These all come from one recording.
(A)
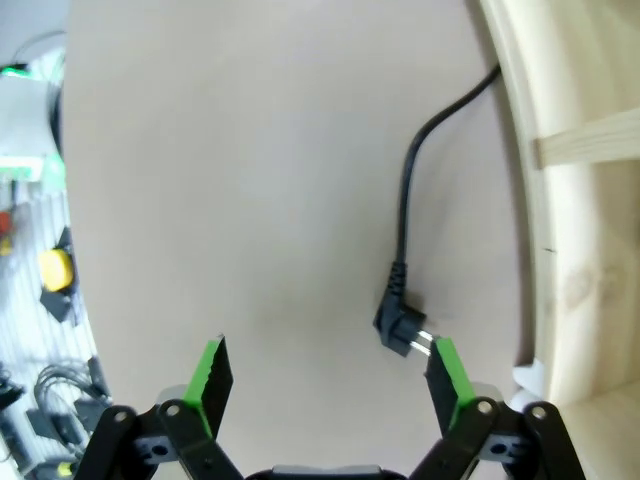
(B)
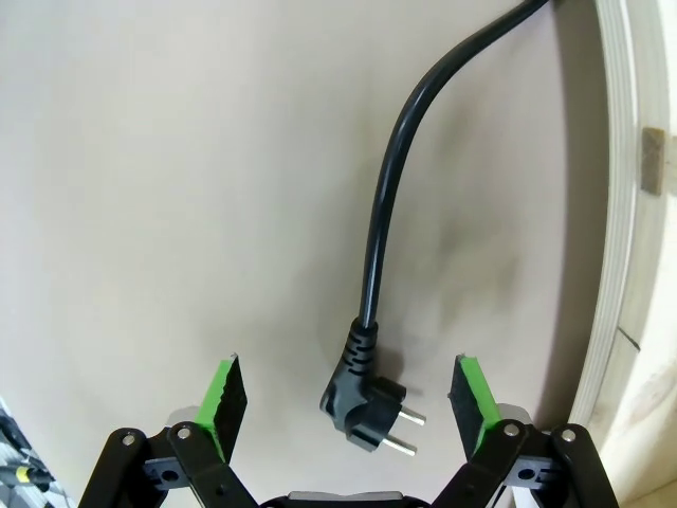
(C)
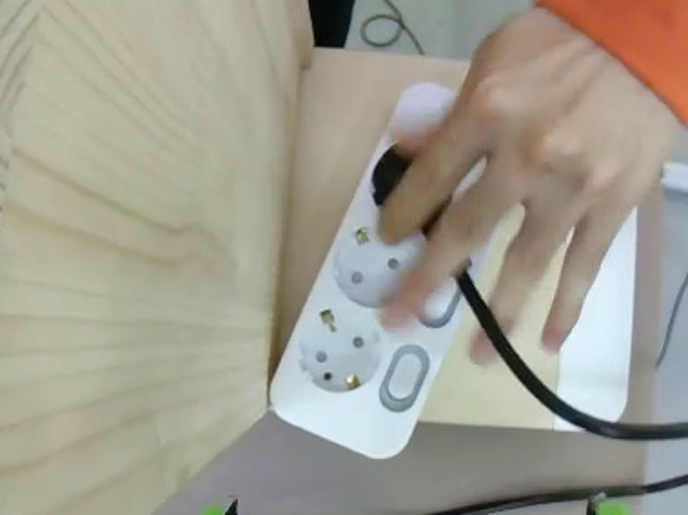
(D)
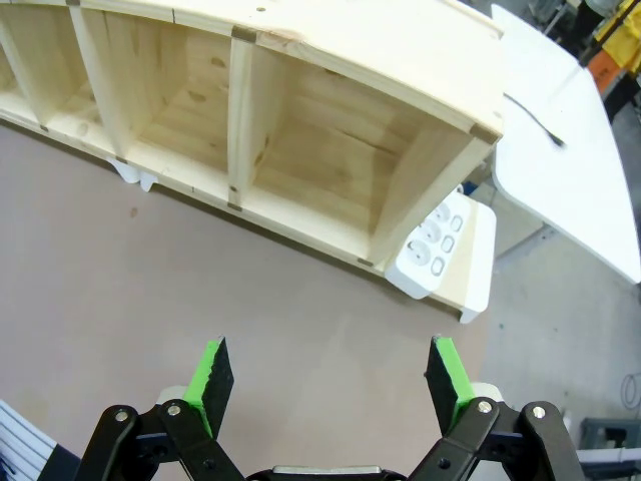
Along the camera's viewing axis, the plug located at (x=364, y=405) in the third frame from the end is 16.2 centimetres out.
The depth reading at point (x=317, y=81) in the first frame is 26.5 centimetres.
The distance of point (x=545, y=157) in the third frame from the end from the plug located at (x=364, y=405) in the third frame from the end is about 13.4 centimetres.
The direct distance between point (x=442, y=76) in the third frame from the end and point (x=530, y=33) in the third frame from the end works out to 5.2 centimetres.
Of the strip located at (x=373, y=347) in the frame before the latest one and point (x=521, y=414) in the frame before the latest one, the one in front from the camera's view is the strip located at (x=373, y=347) in the frame before the latest one.
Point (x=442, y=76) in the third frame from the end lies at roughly 12.2 centimetres from the camera.
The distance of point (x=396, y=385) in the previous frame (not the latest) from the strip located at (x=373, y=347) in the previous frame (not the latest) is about 2.1 centimetres.
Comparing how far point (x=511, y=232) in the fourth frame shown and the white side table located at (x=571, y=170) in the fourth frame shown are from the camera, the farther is point (x=511, y=232) in the fourth frame shown.
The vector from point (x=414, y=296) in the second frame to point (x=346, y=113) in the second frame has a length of 8.5 centimetres.
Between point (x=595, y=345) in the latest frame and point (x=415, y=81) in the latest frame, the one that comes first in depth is point (x=415, y=81) in the latest frame.
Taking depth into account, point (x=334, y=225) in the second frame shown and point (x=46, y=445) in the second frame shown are 31.1 centimetres apart.
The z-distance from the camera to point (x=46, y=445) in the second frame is 23.2 centimetres.
